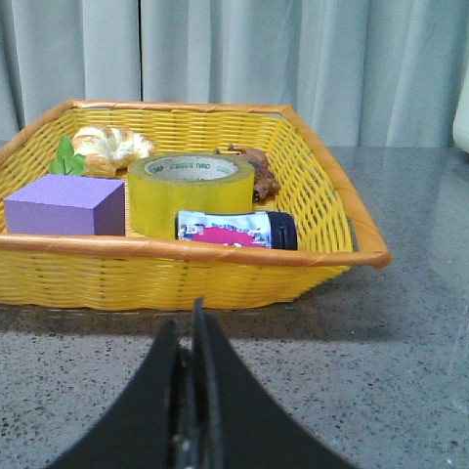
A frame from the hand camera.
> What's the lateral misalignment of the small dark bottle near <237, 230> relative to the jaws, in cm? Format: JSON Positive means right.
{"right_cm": 3.2}
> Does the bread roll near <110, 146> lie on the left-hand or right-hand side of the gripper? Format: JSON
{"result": "left"}
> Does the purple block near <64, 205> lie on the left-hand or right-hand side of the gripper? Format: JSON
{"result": "left"}
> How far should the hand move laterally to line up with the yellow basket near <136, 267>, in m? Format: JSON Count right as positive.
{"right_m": -0.028}
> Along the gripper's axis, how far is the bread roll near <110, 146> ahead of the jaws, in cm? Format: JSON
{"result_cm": 42.8}
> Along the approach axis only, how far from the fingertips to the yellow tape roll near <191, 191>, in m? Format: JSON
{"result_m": 0.258}
